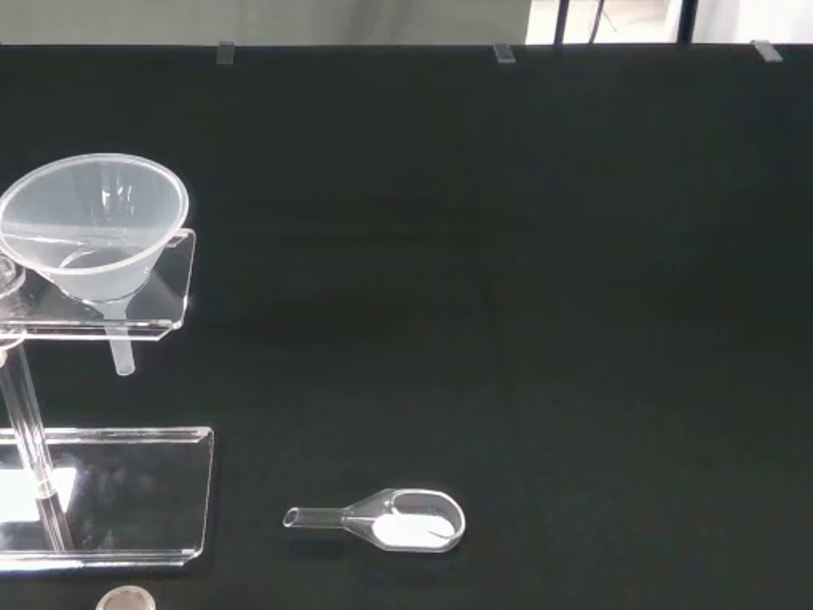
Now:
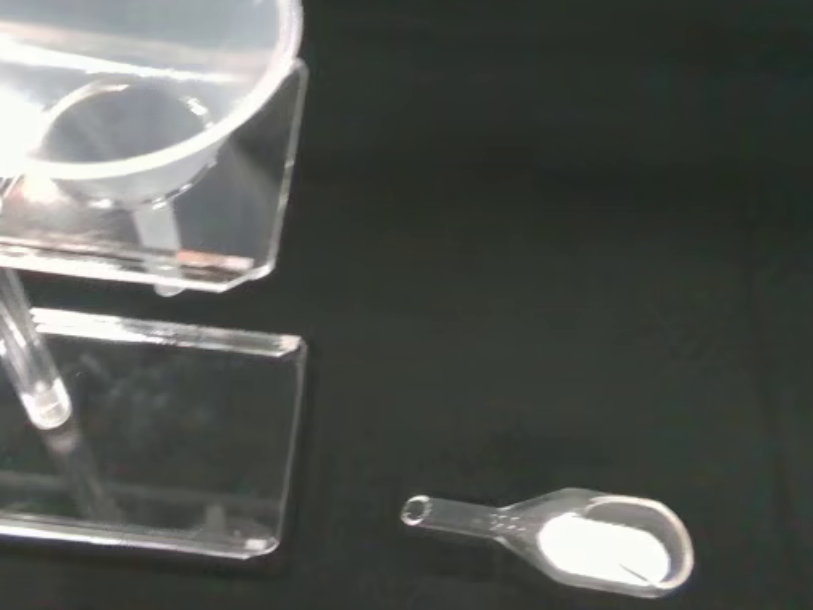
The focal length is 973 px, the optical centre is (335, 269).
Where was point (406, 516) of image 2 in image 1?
[285, 522]
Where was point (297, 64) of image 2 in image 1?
[191, 230]
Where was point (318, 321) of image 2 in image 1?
[222, 418]
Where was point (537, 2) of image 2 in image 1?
[358, 212]
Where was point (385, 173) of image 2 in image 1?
[262, 324]
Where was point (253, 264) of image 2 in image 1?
[172, 322]
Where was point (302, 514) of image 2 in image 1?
[218, 533]
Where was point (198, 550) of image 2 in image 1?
[150, 563]
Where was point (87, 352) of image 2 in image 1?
[66, 451]
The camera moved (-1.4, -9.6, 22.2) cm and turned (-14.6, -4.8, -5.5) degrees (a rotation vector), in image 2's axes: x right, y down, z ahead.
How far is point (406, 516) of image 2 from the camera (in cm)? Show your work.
In image 1: (285, 522)
Lens distortion: small
Without the rotation = (285, 522) rotated by (14.6, 4.8, 5.5) degrees = (356, 267)
Disparity in y = 267 - 516 = -249 px
Pixels from centre = 267 - 269 = -2 px
Depth = (focal length · move down - pixels from centre · move ahead) / disparity = (973 · (-9.6) - (-2) · 22.2) / (-249) = (-9340.8 - (-44.4)) / (-249) = -9296.4 / (-249) = 37.3 cm
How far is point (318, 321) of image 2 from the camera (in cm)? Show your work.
In image 1: (222, 418)
Lens distortion: small
Without the rotation = (222, 418) rotated by (14.6, 4.8, 5.5) degrees = (303, 161)
Disparity in y = 161 - 321 = -160 px
Pixels from centre = 161 - 269 = -108 px
Depth = (focal length · move down - pixels from centre · move ahead) / disparity = (973 · (-9.6) - (-108) · 22.2) / (-160) = (-9340.8 - (-2397.6)) / (-160) = -6943.2 / (-160) = 43.4 cm
